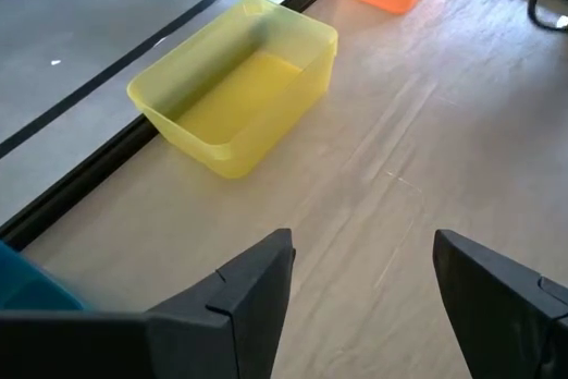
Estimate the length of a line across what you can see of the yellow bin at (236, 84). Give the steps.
Actual size ~ 13.7 cm
Edge pixels: (200, 30), (291, 128)
Size in pixels = sqrt((291 - 200)**2 + (128 - 30)**2) = 134 px
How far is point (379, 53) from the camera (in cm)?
44.1
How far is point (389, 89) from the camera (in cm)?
40.9
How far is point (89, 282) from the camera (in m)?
0.294
